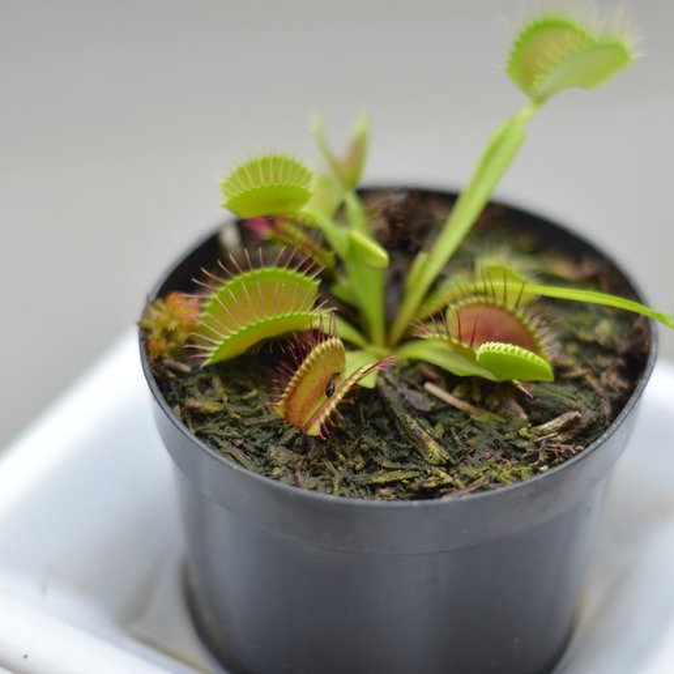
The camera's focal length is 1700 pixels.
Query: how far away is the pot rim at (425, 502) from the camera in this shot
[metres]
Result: 0.254 metres
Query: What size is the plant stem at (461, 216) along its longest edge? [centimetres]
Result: 4.8 centimetres
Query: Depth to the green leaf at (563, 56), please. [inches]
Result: 11.5 inches
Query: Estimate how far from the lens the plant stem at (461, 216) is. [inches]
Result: 11.8 inches
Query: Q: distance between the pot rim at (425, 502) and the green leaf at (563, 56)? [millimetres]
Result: 85 millimetres
